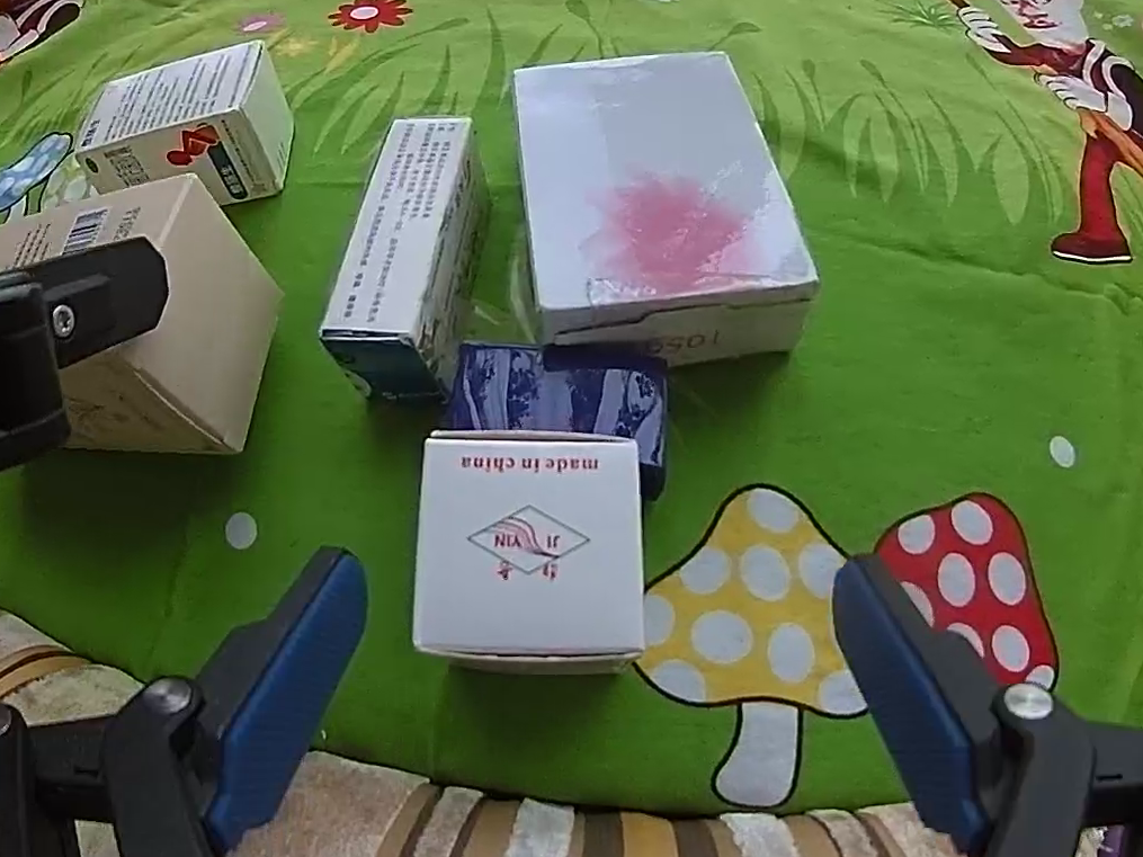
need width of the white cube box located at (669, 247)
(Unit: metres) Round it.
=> 0.06 metres
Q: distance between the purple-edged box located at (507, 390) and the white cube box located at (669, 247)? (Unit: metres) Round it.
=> 0.05 metres
